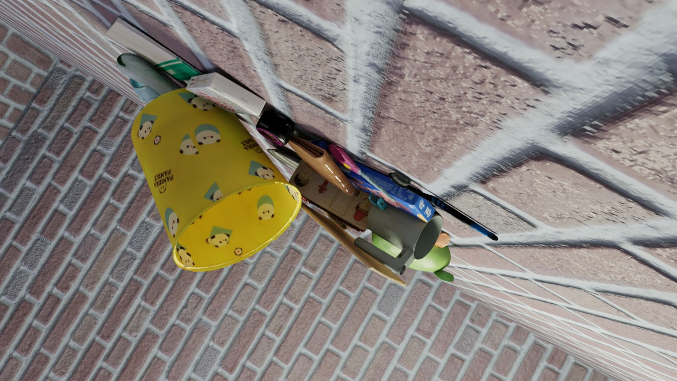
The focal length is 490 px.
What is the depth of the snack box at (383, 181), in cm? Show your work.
Edges: (339, 165), (434, 213)
True size ≈ 17.0 cm
Apparent size = √((434 - 339)² + (213 - 165)²) = 106 px
Distance = focal length × true size / apparent size = 490 × 17.0 / 106 = 78.6 cm
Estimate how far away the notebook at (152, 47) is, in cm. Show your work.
Edges: (111, 24), (192, 76)
True size ≈ 16.4 cm
Apparent size = √((192 - 111)² + (76 - 24)²) = 96 px
Distance = focal length × true size / apparent size = 490 × 16.4 / 96 = 83.7 cm
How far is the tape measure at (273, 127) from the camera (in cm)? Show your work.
Edges: (260, 116), (291, 137)
True size ≈ 5.8 cm
Apparent size = √((291 - 260)² + (137 - 116)²) = 37 px
Distance = focal length × true size / apparent size = 490 × 5.8 / 37 = 76.8 cm
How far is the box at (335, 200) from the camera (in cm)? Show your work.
Edges: (289, 180), (367, 219)
True size ≈ 16.3 cm
Apparent size = √((367 - 289)² + (219 - 180)²) = 87 px
Distance = focal length × true size / apparent size = 490 × 16.3 / 87 = 91.8 cm
